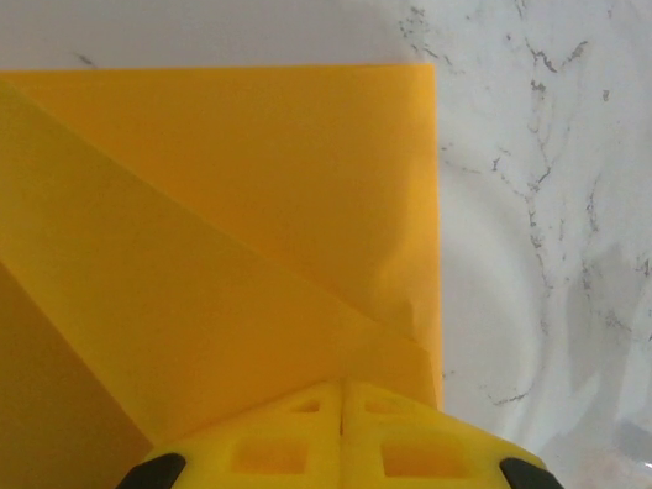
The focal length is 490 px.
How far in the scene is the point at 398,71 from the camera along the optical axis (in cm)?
8.9

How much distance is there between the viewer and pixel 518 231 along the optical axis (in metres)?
0.124

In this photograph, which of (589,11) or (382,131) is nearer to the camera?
(382,131)

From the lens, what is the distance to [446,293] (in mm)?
110

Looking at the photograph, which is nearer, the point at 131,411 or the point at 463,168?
the point at 131,411

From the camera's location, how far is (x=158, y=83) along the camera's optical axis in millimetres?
63

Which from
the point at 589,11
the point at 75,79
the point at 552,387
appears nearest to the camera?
the point at 75,79

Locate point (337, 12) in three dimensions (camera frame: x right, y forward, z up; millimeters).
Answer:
(2, 79, 38)

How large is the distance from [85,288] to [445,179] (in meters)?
0.072

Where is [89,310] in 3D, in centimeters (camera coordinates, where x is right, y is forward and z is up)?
(-3.0, 6.1, -0.8)

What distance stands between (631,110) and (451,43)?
0.317 feet

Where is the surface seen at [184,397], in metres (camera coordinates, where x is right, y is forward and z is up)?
(-0.021, 0.071, -0.023)

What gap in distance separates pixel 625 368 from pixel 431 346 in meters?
0.138

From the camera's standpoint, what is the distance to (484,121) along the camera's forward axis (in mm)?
108

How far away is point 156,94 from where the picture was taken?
63mm

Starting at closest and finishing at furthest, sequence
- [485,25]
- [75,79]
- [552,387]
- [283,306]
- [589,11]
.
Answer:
[75,79] → [283,306] → [485,25] → [589,11] → [552,387]

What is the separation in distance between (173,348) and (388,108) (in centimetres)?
5.6

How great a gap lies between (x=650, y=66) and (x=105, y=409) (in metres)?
0.187

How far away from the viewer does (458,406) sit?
121 millimetres

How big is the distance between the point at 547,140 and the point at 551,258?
0.114 ft

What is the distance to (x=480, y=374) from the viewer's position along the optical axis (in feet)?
0.411

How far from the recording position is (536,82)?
11.8cm

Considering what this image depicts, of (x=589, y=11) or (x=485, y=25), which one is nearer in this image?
(x=485, y=25)
